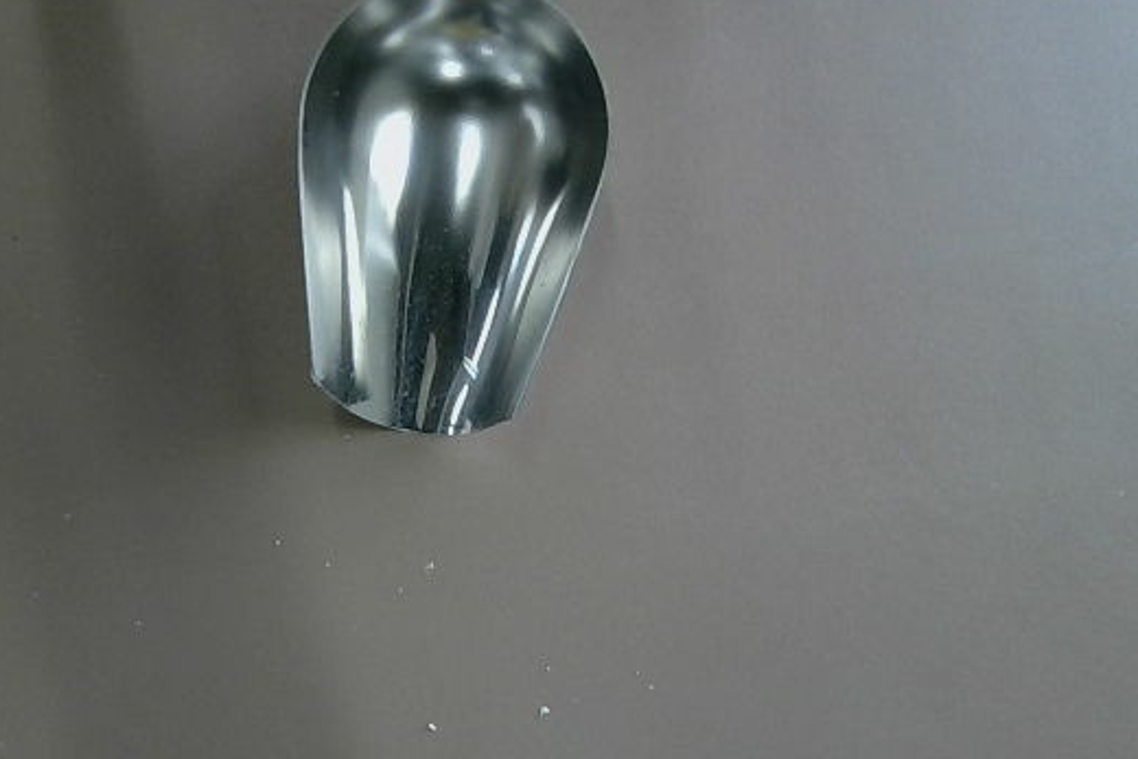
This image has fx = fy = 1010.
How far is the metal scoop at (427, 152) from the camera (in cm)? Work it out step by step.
Physical size ≈ 9.6 cm
Opposite edges: (298, 152), (605, 152)
Size in pixels = 605 - 298 = 307 px
Depth = focal length × physical size / size in pixels = 1010 × 9.6 / 307 = 31.6 cm
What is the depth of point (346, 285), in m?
0.329
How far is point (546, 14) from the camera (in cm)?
31.1
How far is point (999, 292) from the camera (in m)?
0.365
